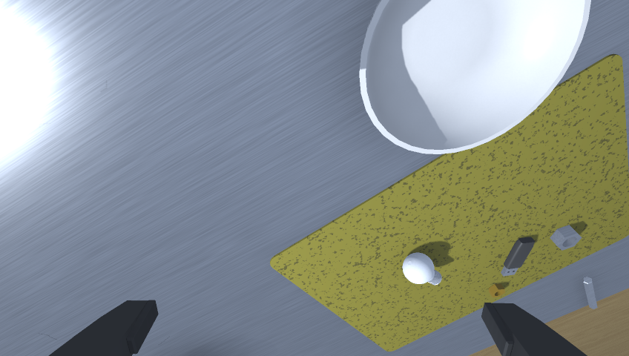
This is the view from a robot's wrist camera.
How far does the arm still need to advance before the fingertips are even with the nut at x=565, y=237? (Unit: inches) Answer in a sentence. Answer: The forward distance from the fingertips along the tool axis to the nut at x=565, y=237 is 7 in.
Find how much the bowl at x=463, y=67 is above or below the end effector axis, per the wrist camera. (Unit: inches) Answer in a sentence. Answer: To bring the jaws onto the bowl at x=463, y=67 vertically in the wrist view, the gripper should travel 2 in up.
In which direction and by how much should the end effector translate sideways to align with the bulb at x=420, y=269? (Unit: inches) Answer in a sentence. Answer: The side offset from the fingertips to the bulb at x=420, y=269 works out to 3 in right.
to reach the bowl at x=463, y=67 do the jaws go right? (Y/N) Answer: Y.
